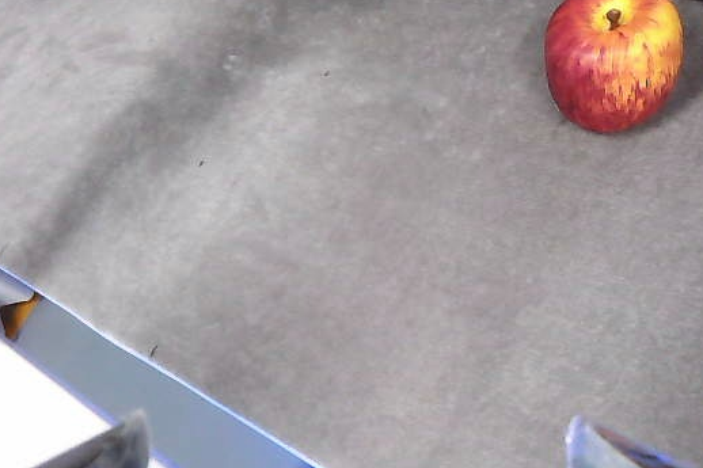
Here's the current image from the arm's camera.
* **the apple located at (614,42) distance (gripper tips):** 0.269 m
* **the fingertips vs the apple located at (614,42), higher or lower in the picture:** lower
